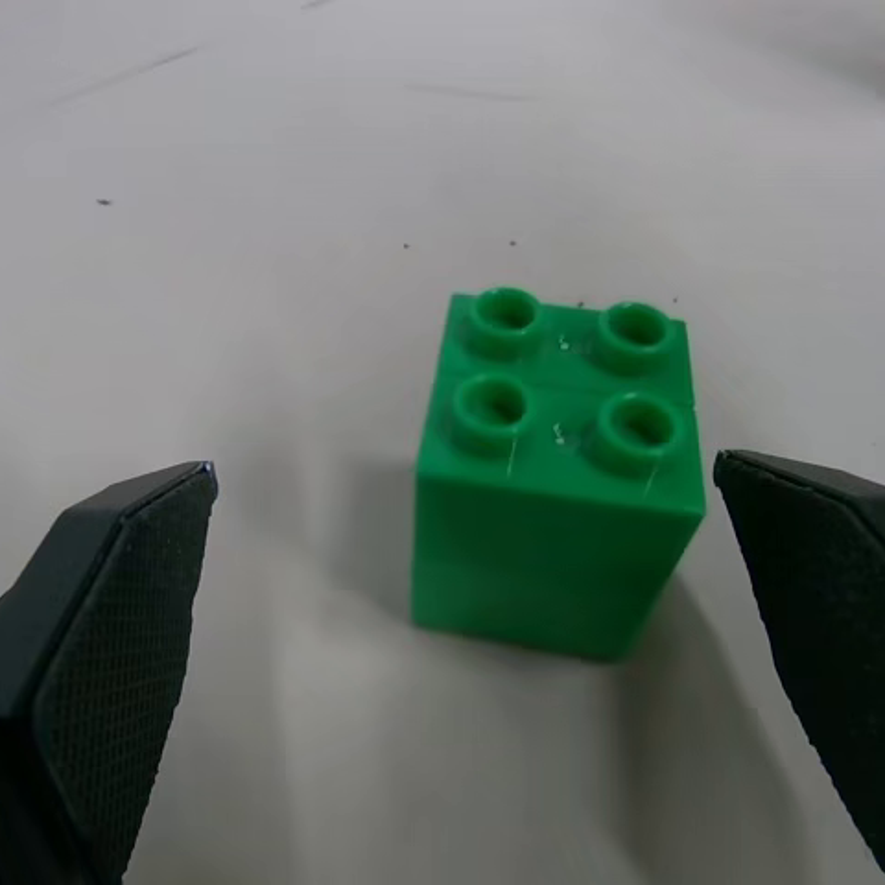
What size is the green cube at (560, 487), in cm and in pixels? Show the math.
Physical span ≈ 5.2 cm
Edge pixels: (542, 648), (581, 309)
Apparent span = √((581 − 542)² + (648 − 309)²) = 341 px
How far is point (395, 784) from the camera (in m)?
0.10
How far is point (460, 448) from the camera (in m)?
0.09
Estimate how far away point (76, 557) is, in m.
0.07
